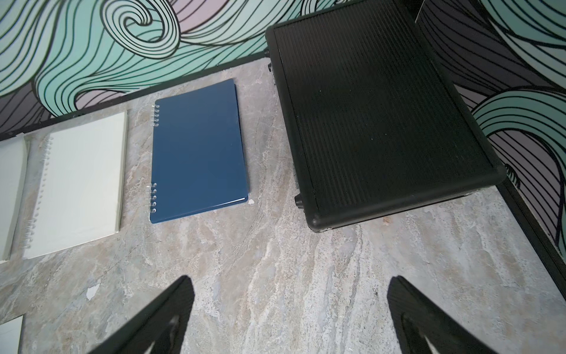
Which one is closer up, the spot at pixel (151, 215) or the spot at pixel (136, 90)? Answer: Weighing the spot at pixel (151, 215) against the spot at pixel (136, 90) for camera distance, the nearer is the spot at pixel (151, 215).
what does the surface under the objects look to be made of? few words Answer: Stone or a marble-look material
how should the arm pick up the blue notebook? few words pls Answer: Grip the edge, avoid bending the rings
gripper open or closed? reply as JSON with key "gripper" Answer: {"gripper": "open"}
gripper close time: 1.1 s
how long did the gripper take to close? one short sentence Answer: The gripper took 1.1 s to close.
